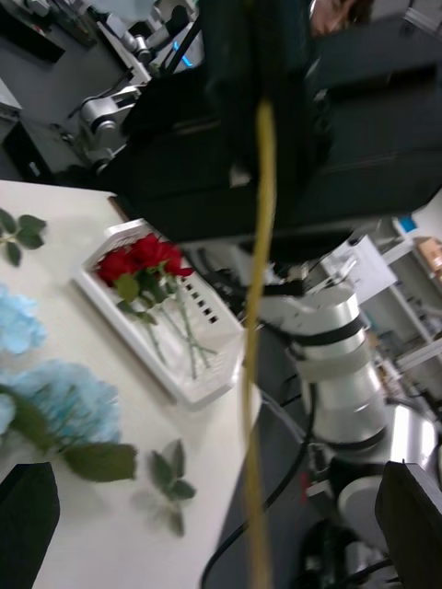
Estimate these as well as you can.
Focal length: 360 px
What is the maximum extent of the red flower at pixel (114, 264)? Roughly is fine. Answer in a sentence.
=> I'd put the red flower at pixel (114, 264) at 7 cm.
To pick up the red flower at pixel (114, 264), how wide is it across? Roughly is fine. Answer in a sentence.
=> I'd estimate 5 cm.
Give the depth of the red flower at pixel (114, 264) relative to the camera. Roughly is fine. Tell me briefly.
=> 69 cm from the camera.
